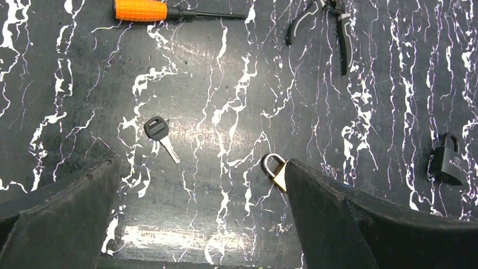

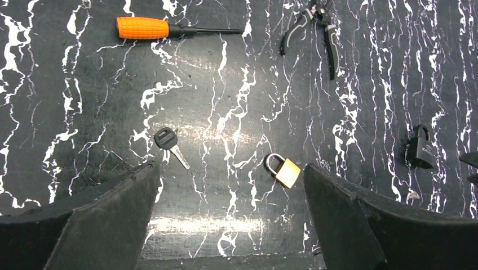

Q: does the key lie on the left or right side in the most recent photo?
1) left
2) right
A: 1) left
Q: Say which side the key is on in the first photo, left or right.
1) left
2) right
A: 1) left
